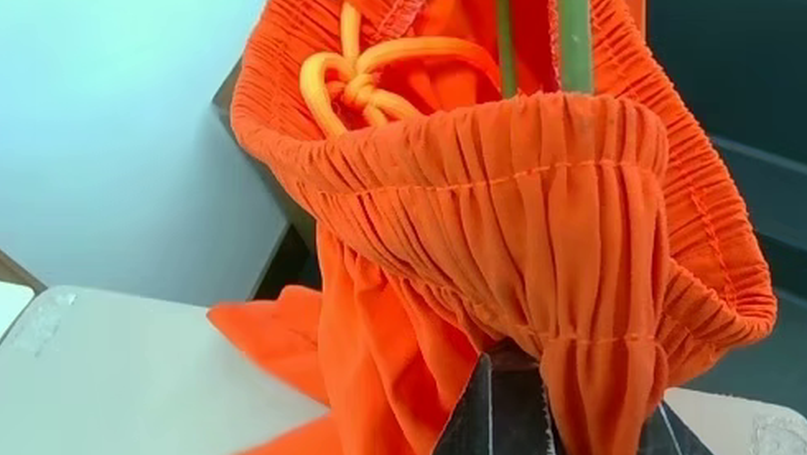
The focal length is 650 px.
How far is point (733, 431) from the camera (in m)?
0.30
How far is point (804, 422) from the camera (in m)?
0.30
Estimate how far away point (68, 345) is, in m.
0.38
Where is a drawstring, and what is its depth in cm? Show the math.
Position in the image: (356, 70)
Endpoints: (299, 80), (457, 39)
Size in the image = √((457 − 299)² + (80 − 39)²) = 163 px
True size ≈ 2.8 cm
Depth = focal length × true size ÷ size in the image = 650 × 2.8 ÷ 163 = 11.2 cm
